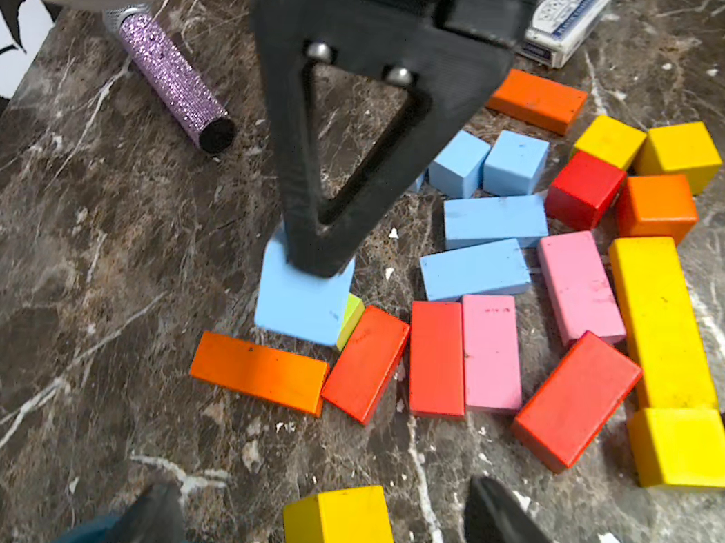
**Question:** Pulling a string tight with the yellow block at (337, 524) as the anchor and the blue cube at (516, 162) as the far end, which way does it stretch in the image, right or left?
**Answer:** right

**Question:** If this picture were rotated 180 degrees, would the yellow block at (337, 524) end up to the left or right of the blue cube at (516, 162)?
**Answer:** right

